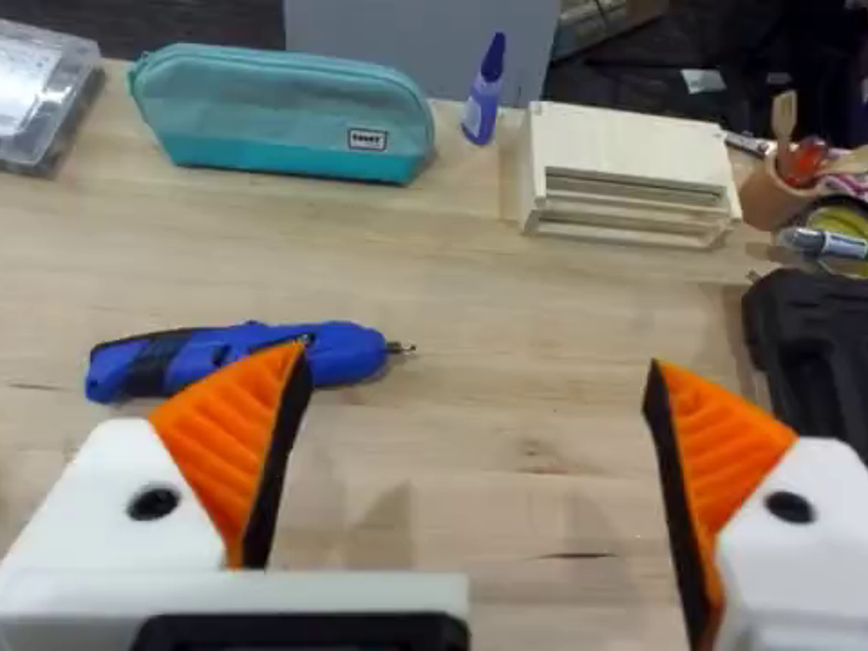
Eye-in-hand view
Do you know how wide the teal pouch is in cm?
Answer: approximately 10.2cm
Compute the real length of the teal pouch. I need it in cm.
Answer: approximately 24.5cm
How far off is the teal pouch from whoever took this picture in cm?
Answer: approximately 54.5cm
